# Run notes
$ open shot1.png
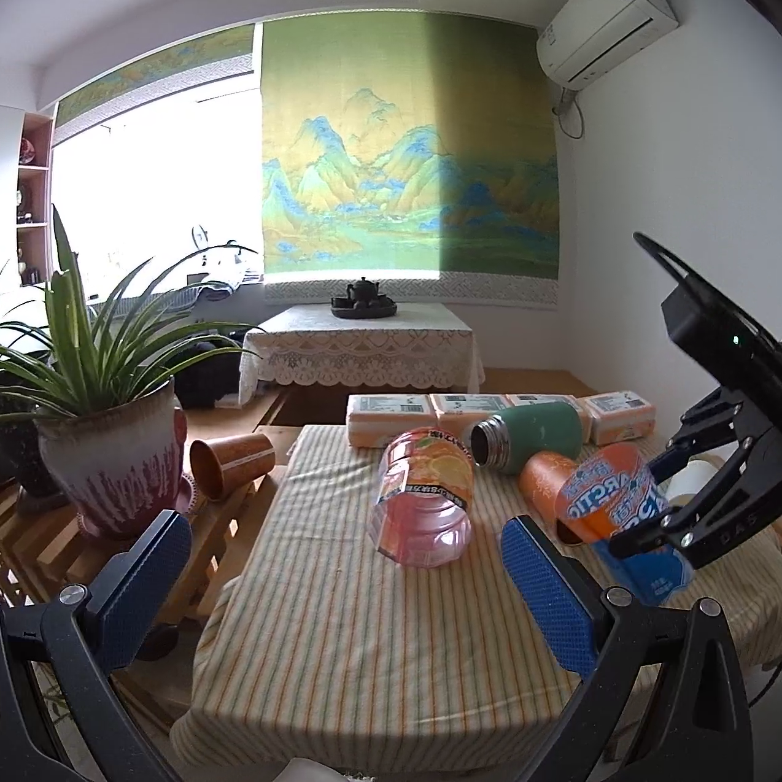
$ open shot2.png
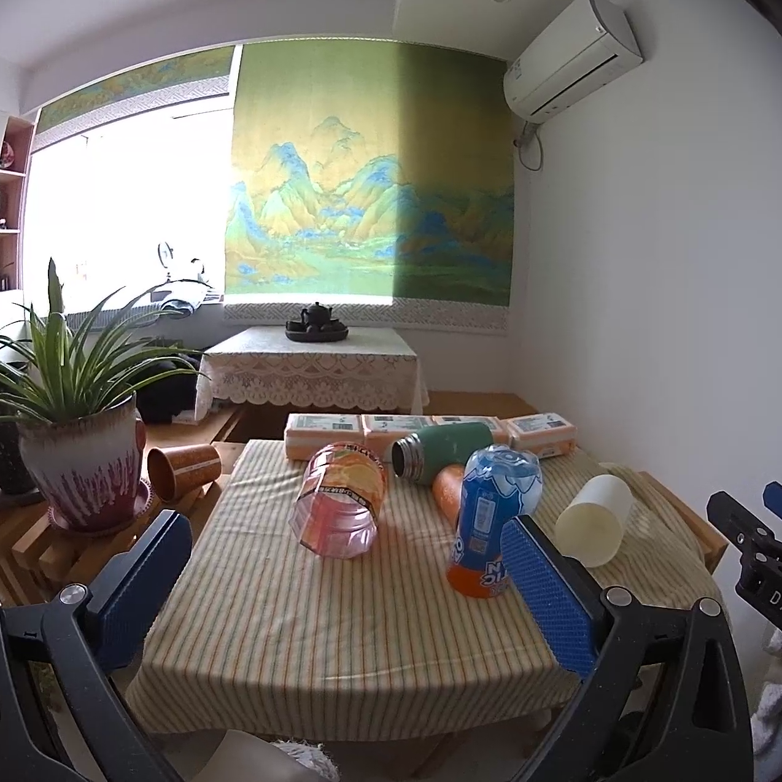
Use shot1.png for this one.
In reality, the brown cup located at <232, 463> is 0.059m wide.
